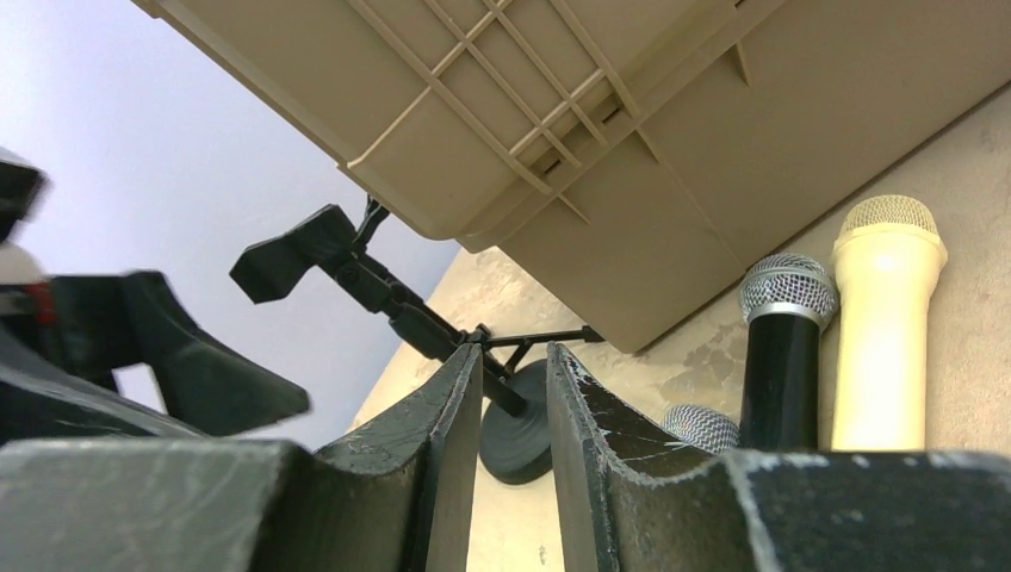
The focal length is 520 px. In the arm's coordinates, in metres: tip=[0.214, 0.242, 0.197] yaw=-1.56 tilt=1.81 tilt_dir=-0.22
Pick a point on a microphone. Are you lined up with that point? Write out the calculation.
Microphone: pixel (889, 255)
Spot straight below the gripper: below the picture
Error right in the picture ≈ 0.130 m
Error up in the picture ≈ 0.112 m
Picture right, in the arm's axes = (cos(yaw), sin(yaw)) = (cos(-1.56), sin(-1.56)) = (0.011, -1.000)
Picture up, in the arm's axes = (-sin(yaw), cos(yaw)) = (1.000, 0.011)
Move = error right × picture right + error up × picture up = 0.130 × (0.011, -1.000) + 0.112 × (1.000, 0.011) = (0.113, -0.129) m
Target = tip + move = (0.214, 0.242) + (0.113, -0.129) = (0.327, 0.113) m
Length of the move = √(0.113² + (-0.129)²) = 0.171 m
Lined up (within 0.02 m)? 0.171 ≥ 0.02, so no
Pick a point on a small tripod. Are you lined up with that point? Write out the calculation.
Small tripod: pixel (324, 243)
Spot straight below the gripper: below the picture
Error right in the picture ≈ -0.110 m
Error up in the picture ≈ 0.188 m
Picture right, in the arm's axes = (cos(yaw), sin(yaw)) = (cos(-1.56), sin(-1.56)) = (0.011, -1.000)
Picture up, in the arm's axes = (-sin(yaw), cos(yaw)) = (1.000, 0.011)
Move = error right × picture right + error up × picture up = -0.110 × (0.011, -1.000) + 0.188 × (1.000, 0.011) = (0.187, 0.112) m
Target = tip + move = (0.214, 0.242) + (0.187, 0.112) = (0.401, 0.354) m
Length of the move = √(0.187² + 0.112²) = 0.218 m
Lined up (within 0.02 m)? 0.218 ≥ 0.02, so no
